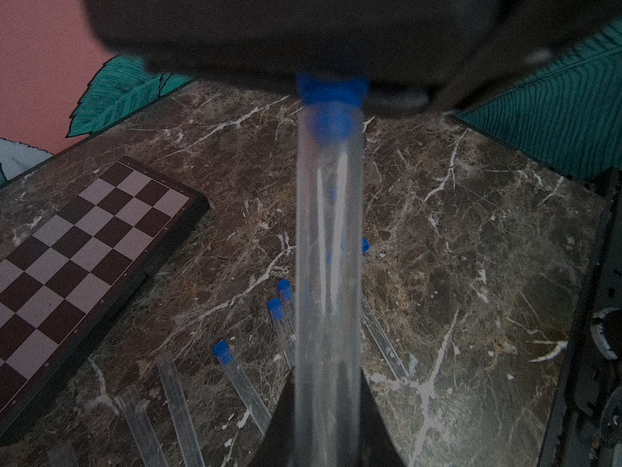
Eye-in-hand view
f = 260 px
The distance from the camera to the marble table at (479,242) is 36.7 centimeters.
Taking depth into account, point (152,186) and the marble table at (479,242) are 46.3 centimeters apart.
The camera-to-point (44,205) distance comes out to 37.7 centimeters.
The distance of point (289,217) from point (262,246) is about 5.6 centimeters.
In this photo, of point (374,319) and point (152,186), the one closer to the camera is point (374,319).
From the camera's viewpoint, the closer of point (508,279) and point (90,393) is point (90,393).
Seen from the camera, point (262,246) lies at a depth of 35.7 centimeters.
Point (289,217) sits 38.0 centimeters from the camera.
